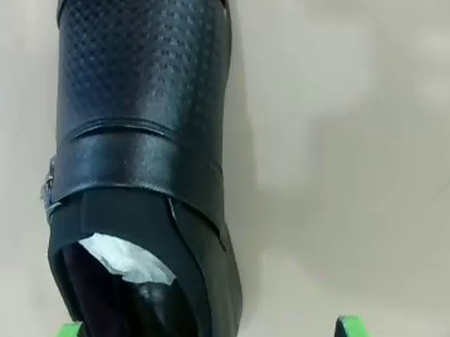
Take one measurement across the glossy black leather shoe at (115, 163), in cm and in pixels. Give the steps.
Physical size ≈ 7.1 cm
Endpoints: (52, 166), (220, 159)
Apparent size = sqrt((220 - 52)^2 + (166 - 159)^2) = 168 px
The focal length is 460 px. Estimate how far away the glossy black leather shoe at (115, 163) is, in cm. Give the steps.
Distance from the camera = focal length * physical size / apparent size = 460 * 7.1 / 168 = 19.4 cm
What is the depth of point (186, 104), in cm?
18.0
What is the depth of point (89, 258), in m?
0.191
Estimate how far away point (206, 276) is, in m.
0.171
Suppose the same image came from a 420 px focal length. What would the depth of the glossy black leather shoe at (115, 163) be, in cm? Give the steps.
Distance from the camera = focal length * physical size / apparent size = 420 * 7.1 / 168 = 17.8 cm
